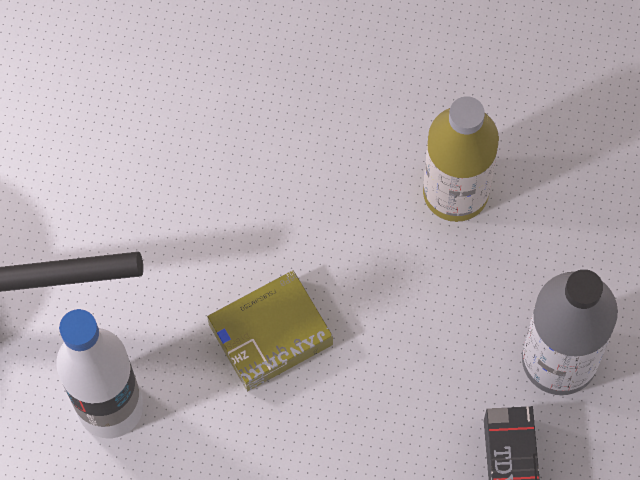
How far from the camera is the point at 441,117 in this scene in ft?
5.67

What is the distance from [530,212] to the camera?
184.6cm

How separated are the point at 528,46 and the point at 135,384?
0.52m

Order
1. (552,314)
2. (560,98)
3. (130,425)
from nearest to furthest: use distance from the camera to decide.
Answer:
(552,314) < (130,425) < (560,98)

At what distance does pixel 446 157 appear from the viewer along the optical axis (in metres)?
1.72

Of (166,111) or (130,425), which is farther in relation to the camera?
(166,111)

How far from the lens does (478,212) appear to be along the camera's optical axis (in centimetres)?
184.1

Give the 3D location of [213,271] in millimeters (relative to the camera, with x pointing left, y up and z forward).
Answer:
(99, -29, 1829)

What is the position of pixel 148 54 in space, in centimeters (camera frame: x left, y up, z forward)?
(16.6, 18.0, 190.9)

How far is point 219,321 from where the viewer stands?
1782 millimetres

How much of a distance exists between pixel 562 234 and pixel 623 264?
63 mm

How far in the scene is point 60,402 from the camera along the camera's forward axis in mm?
1786

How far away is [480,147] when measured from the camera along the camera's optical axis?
1.71 m

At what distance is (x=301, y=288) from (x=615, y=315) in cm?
29.8

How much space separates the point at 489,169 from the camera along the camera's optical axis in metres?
1.75

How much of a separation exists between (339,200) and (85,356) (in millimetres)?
358

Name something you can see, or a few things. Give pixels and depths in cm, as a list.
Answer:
- bottle (460,161): 172.0 cm

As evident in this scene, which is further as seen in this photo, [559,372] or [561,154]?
[561,154]
